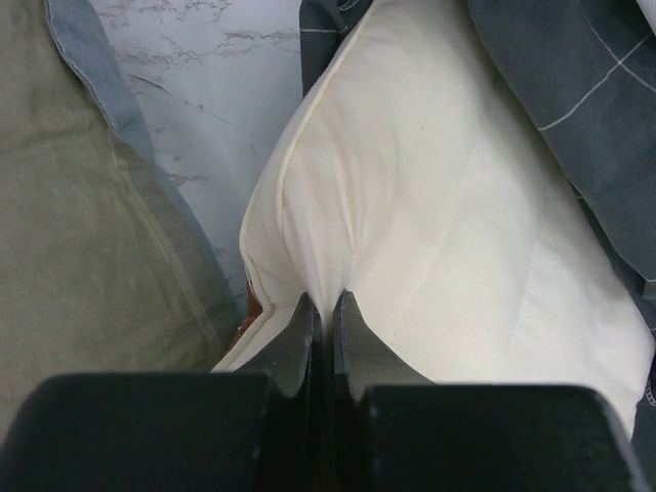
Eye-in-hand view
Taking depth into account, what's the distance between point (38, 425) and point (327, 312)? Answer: ~8.9 centimetres.
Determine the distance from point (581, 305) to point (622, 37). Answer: ~13.5 centimetres.
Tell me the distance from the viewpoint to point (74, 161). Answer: ~25.6 centimetres.
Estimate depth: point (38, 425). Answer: ~3.1 centimetres.
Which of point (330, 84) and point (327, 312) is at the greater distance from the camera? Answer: Point (330, 84).
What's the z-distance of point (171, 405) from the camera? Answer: ~3.2 centimetres.
